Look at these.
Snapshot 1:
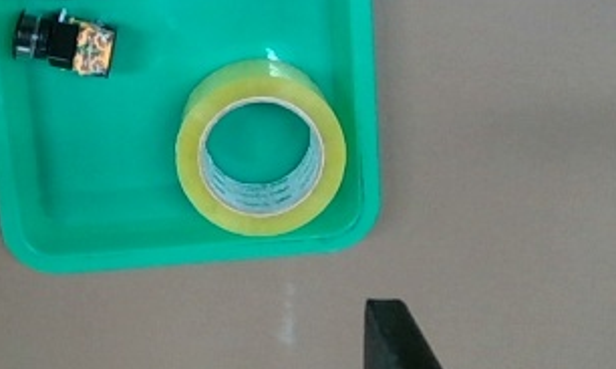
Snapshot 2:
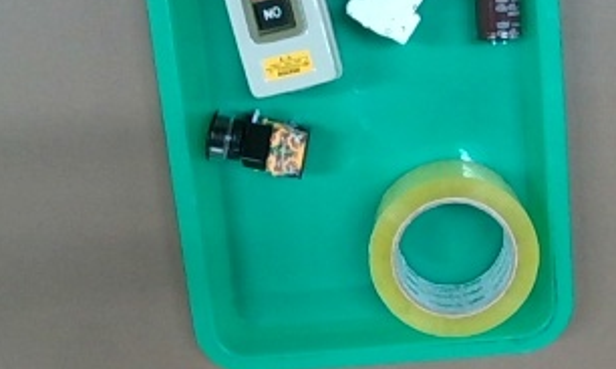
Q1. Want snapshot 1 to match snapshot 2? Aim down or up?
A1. up

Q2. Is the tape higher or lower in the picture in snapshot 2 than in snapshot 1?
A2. lower

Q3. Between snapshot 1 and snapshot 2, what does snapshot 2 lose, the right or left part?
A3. right

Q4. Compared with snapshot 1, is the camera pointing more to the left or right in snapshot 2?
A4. left

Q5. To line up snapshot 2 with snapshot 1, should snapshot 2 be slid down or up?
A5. up

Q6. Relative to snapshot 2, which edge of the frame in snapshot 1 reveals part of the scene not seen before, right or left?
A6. right

